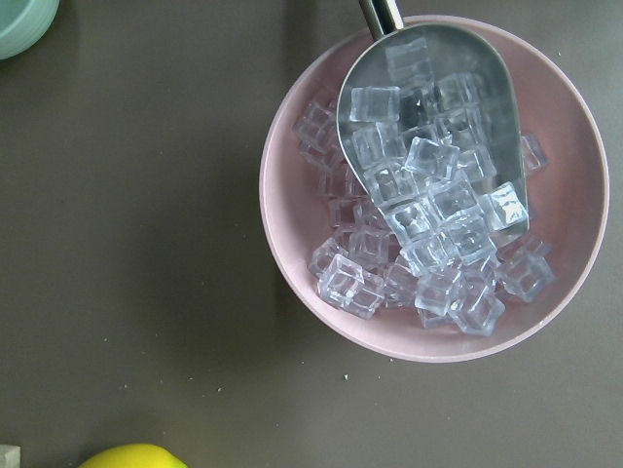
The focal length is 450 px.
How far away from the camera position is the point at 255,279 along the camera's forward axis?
0.352 meters

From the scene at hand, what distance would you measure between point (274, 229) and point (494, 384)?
0.711 ft

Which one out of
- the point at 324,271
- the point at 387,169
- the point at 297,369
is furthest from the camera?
the point at 297,369

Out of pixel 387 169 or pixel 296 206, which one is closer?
pixel 387 169

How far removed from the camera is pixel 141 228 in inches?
14.01

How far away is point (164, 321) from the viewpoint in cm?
35.2

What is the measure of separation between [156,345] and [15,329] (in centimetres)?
11.4

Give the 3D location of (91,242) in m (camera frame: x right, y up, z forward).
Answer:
(-0.174, -0.008, 0.356)

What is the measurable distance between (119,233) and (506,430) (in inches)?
13.30

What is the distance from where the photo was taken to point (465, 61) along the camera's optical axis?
253 mm

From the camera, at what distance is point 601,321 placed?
0.346 meters

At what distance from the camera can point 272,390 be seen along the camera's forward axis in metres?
0.348

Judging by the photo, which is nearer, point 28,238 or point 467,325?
point 467,325

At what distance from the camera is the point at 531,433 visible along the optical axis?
1.126 ft

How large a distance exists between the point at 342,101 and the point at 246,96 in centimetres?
12.5

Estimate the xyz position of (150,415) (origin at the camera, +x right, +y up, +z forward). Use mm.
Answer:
(-125, -143, 349)

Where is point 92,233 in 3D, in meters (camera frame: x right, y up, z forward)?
(-0.174, -0.001, 0.356)

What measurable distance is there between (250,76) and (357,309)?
0.668 ft

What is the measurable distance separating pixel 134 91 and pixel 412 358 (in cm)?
29.1

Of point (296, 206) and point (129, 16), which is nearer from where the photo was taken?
point (296, 206)

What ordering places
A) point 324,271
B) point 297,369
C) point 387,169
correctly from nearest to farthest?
point 387,169
point 324,271
point 297,369

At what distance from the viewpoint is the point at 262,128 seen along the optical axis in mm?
357

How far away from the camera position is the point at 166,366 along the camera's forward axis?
0.351m
